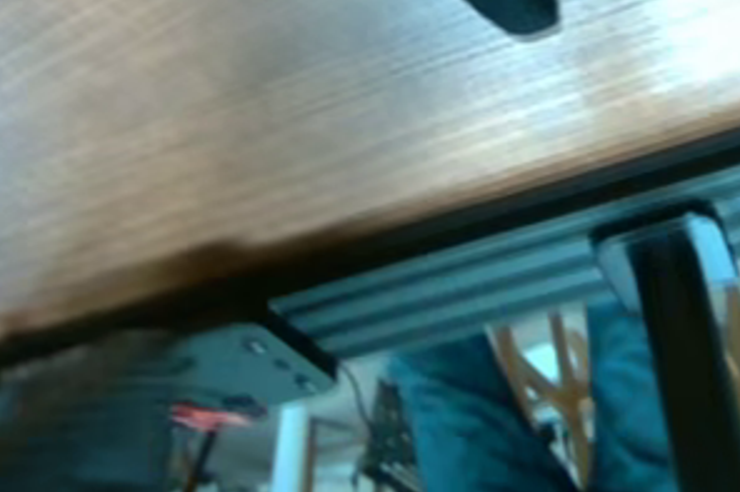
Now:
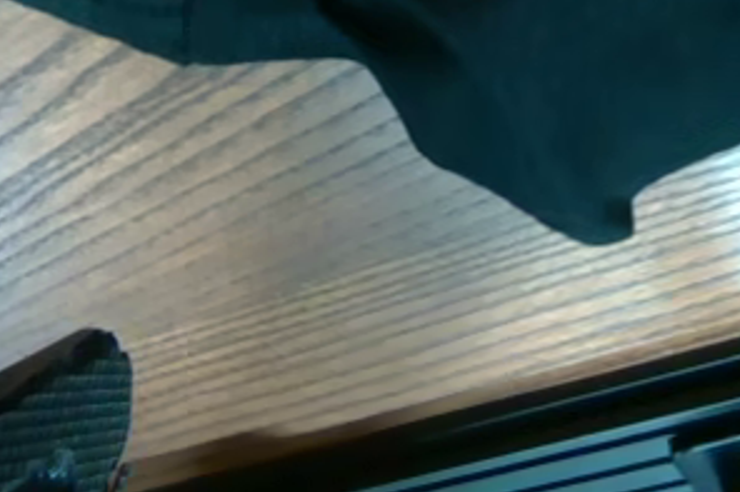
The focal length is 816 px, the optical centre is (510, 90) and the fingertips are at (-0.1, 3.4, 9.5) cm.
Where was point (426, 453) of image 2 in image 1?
[375, 255]
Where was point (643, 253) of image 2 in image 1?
[568, 53]
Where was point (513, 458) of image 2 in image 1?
[453, 257]
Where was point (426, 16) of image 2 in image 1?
out of view
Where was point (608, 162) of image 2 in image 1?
out of view
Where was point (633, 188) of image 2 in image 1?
out of view
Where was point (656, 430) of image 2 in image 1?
[579, 231]
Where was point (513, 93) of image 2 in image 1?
out of view
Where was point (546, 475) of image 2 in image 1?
[482, 274]
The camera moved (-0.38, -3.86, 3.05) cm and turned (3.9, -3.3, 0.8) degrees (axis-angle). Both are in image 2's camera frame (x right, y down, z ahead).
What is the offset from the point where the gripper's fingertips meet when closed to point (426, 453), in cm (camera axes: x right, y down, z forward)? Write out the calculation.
Same point in image 1: (375, 255)
Lens distortion: small
Without the rotation = (375, 255) rotated by (-3.9, 3.3, -0.8) degrees = (424, 314)
Shift in y = 314 - 453 = -139 px
Pixels from centre = 314 - 90 = 224 px
Depth = (focal length · move down - pixels from centre · move ahead) / shift = (816 · (-3.86) - 224 · 3.05) / (-139) = (-3149.76 - 683.2) / (-139) = -3832.96 / (-139) = 27.6 cm
Right of the camera = (x - centre x) · depth / focal length = (426 - 510) · 27.6 / 816 = -2.8 cm
Down from the camera = (y - centre y) · depth / focal length = (453 - 90) · 27.6 / 816 = 12.3 cm
From the fingertips = (right, down, depth) - fingertips = (-2.8, 12.3, 27.6) - (-0.1, 3.4, 9.5) = (-2.7, 8.9, 18.1) cm
Between the fingers? no
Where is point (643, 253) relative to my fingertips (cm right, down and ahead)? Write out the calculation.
Same point in image 1: (568, 53)
Lens distortion: small
Without the rotation = (568, 53) rotated by (-3.9, 3.3, -0.8) degrees = (615, 107)
Shift in y = 107 - 253 = -146 px
Pixels from centre = 107 - 90 = 17 px
Depth = (focal length · move down - pixels from centre · move ahead) / shift = (816 · (-3.86) - 17 · 3.05) / (-146) = (-3149.76 - 51.85) / (-146) = -3201.61 / (-146) = 21.9 cm
Right of the camera = (x - centre x) · depth / focal length = (643 - 510) · 21.9 / 816 = 3.6 cm
Down from the camera = (y - centre y) · depth / focal length = (253 - 90) · 21.9 / 816 = 4.4 cm
From the fingertips = (right, down, depth) - fingertips = (3.6, 4.4, 21.9) - (-0.1, 3.4, 9.5) = (3.7, 1.0, 12.4) cm
Between the fingers? no
